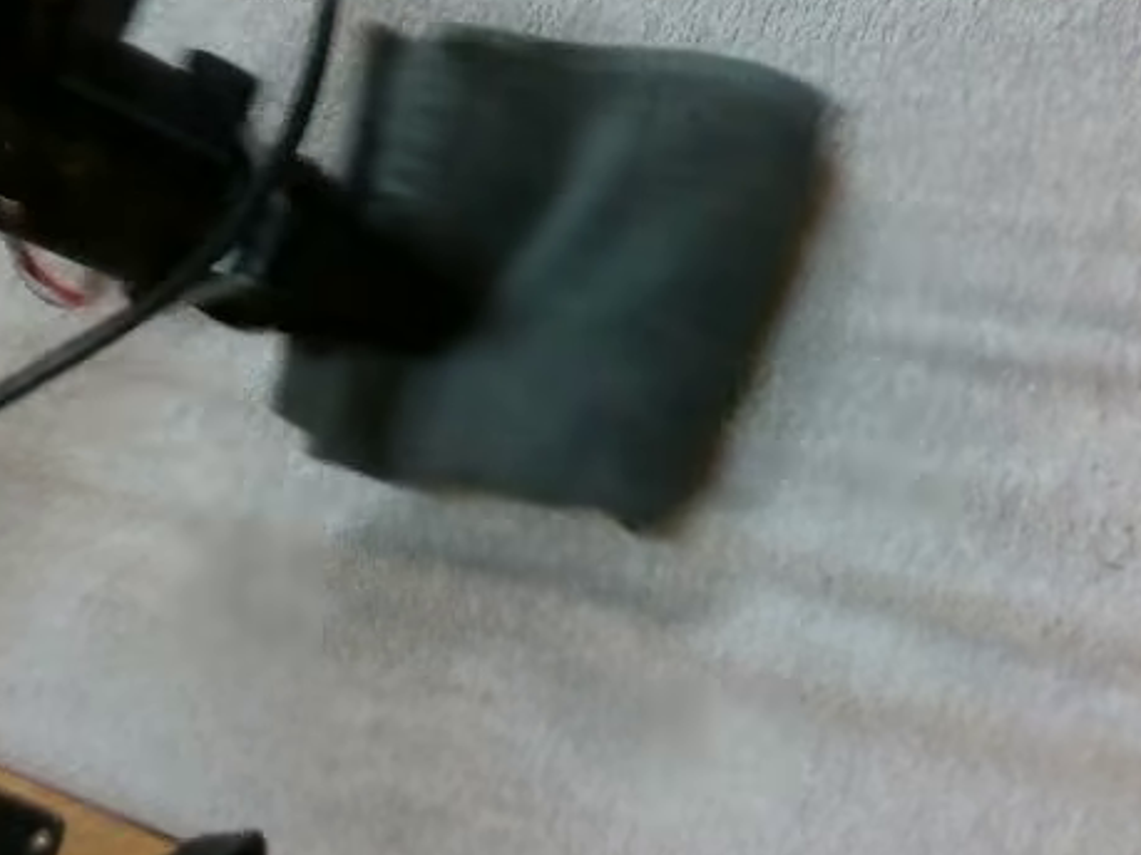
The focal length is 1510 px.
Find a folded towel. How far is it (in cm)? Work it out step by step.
Pixel: (595, 306)
Edges: (495, 492), (615, 45)
Apparent size = √((615 − 495)² + (492 − 45)²) = 463 px
Real size ≈ 15.4 cm
Depth = focal length × real size ÷ apparent size = 1510 × 15.4 ÷ 463 = 50.2 cm
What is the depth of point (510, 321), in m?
0.486
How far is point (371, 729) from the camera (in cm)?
49.1
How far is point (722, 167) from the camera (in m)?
0.467
